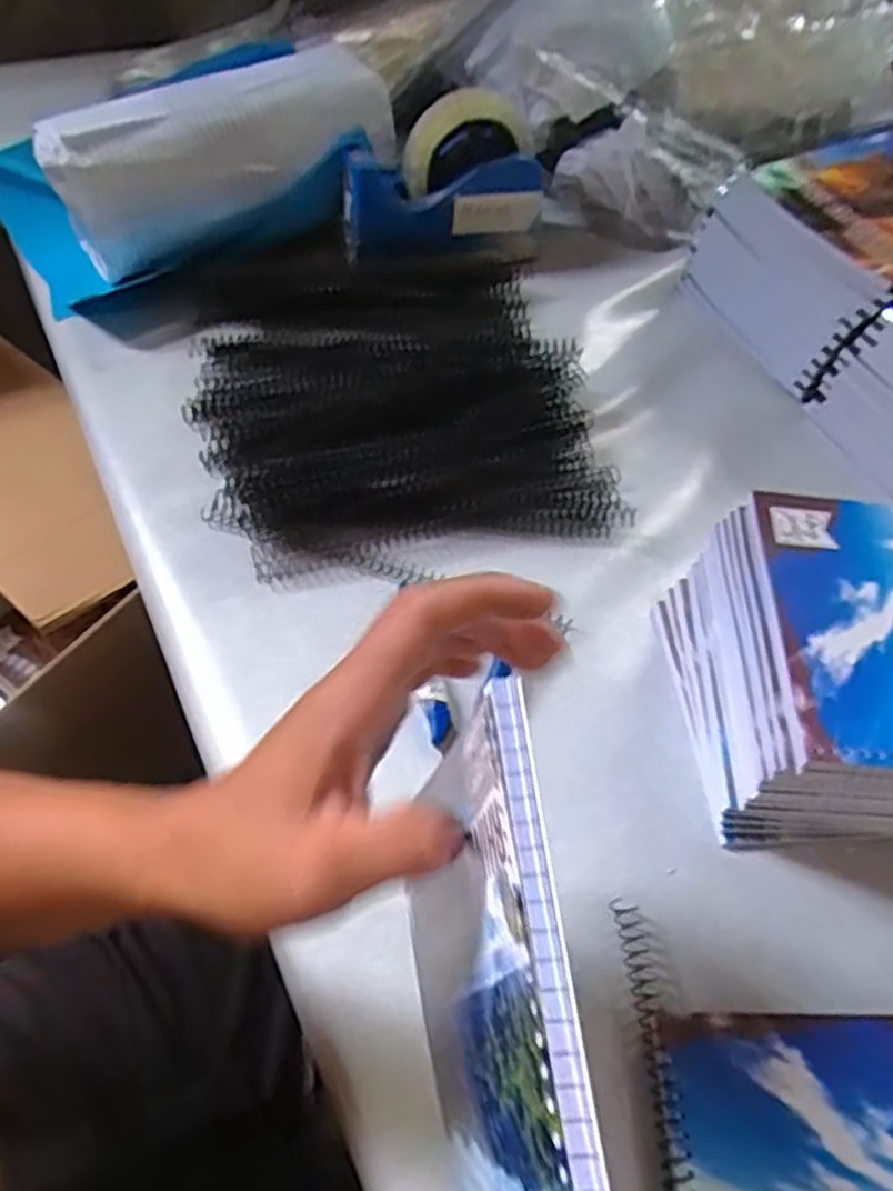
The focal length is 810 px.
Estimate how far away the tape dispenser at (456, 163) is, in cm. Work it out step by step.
Edge pixels: (345, 173), (545, 174)
True span ~ 15.3 cm
Apparent span = sqrt((545 - 345)**2 + (174 - 173)**2) = 200 px
Distance from the camera = focal length * true span / apparent span = 810 * 15.3 / 200 = 62.0 cm
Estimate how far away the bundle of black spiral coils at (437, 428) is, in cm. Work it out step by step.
Edge pixels: (186, 420), (588, 420)
True span ~ 27.1 cm
Apparent span = 588 - 186 = 402 px
Distance from the camera = focal length * true span / apparent span = 810 * 27.1 / 402 = 54.6 cm
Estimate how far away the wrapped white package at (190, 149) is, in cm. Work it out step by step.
Edge pixels: (64, 207), (383, 82)
True span ~ 25.5 cm
Apparent span = sqrt((383 - 64)**2 + (207 - 82)**2) = 343 px
Distance from the camera = focal length * true span / apparent span = 810 * 25.5 / 343 = 60.2 cm
